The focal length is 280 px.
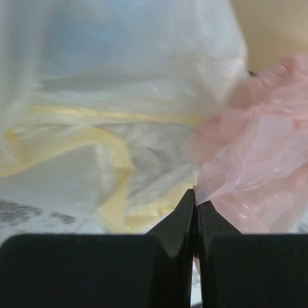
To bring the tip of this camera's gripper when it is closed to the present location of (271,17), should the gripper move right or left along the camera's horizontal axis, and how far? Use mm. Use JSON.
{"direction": "right", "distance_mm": 126}

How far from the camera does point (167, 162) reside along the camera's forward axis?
397mm

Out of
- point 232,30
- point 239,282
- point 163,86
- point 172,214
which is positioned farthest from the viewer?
point 163,86

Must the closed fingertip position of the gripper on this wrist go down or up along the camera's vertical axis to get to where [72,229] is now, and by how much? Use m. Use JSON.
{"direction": "down", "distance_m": 0.075}

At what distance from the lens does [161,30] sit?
242 mm

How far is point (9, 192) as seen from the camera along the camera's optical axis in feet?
1.177

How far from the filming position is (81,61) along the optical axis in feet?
0.874

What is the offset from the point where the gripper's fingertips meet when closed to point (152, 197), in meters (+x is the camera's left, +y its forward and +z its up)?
(0.023, 0.237, -0.040)

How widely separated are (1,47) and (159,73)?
0.143 m

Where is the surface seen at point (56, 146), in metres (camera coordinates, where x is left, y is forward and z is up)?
(0.112, 0.349, 0.009)

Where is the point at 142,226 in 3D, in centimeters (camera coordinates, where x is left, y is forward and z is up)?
(1.5, 37.9, -9.7)

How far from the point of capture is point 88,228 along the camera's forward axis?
369 mm

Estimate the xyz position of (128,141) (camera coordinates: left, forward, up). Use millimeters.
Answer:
(34, 392, 17)

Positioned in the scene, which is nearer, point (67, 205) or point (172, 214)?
point (172, 214)

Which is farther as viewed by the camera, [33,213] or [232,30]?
[33,213]

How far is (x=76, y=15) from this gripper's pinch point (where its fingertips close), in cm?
16.8

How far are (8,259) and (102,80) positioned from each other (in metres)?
0.309

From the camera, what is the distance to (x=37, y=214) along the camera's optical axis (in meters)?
0.362

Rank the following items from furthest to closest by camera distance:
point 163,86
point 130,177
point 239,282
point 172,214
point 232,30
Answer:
point 130,177, point 163,86, point 232,30, point 172,214, point 239,282

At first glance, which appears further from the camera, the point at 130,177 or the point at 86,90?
the point at 130,177

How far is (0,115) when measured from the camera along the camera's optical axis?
0.932 feet

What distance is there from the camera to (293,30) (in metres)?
0.321

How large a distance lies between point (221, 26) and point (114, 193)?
24.0 centimetres

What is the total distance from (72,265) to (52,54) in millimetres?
248

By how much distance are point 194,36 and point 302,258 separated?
0.253 metres

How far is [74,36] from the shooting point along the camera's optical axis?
240 millimetres

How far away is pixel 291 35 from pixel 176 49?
0.581 ft
